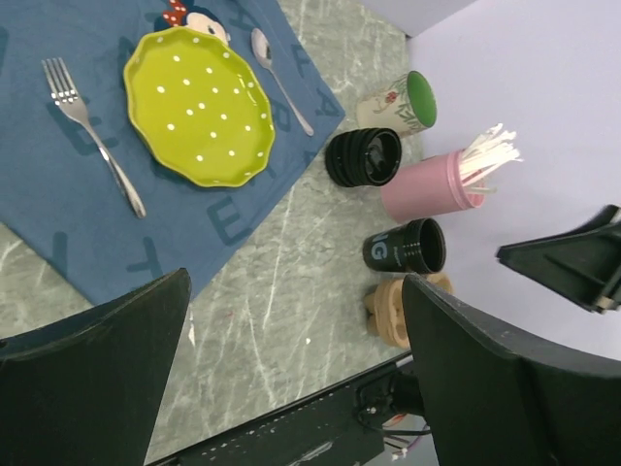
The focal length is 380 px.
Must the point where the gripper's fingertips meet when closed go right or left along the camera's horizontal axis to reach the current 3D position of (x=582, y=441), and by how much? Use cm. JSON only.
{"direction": "right", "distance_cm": 4.6}

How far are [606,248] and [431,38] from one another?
76.3cm

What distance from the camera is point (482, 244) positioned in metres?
0.829

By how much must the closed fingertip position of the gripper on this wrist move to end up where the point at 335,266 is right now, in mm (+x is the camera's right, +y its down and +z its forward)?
(47, 32, 458)

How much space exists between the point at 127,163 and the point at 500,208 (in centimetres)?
71.9

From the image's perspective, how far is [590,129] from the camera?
2.243ft

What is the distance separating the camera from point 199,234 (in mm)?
444

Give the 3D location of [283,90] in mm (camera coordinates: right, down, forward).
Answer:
(-39, -220, 577)

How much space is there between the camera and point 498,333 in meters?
0.087

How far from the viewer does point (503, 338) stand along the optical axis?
8.4 centimetres

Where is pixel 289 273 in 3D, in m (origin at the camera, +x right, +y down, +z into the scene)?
(-0.028, 0.053, 0.538)

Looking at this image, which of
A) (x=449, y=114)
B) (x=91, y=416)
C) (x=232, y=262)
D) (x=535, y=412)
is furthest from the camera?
(x=449, y=114)

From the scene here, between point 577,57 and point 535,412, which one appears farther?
point 577,57

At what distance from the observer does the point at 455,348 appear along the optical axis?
0.095 metres

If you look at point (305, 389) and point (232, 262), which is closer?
point (232, 262)

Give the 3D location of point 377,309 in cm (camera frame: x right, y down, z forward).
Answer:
(10.7, 11.5, 59.5)

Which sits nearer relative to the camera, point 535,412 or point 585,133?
point 535,412

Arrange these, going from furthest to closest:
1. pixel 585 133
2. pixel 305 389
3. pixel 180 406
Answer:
pixel 585 133 → pixel 305 389 → pixel 180 406

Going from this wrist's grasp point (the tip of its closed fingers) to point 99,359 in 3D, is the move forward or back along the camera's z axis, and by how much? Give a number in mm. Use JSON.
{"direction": "back", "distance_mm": 63}

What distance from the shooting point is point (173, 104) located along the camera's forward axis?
0.438 metres

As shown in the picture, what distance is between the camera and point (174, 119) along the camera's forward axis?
43.6 cm

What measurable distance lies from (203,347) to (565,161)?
0.720 meters

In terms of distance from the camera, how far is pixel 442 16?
863 mm

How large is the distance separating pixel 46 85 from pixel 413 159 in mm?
690

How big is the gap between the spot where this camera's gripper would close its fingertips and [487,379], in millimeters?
84

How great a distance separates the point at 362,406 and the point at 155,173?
1.489 ft

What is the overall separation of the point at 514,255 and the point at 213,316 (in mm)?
324
